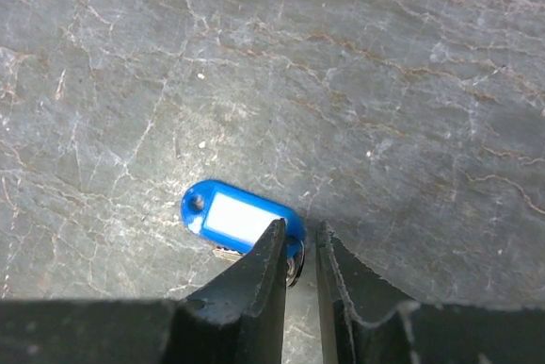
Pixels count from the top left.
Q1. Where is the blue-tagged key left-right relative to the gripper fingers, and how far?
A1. left 2.8 cm

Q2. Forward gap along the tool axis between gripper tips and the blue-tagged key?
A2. 0.6 cm

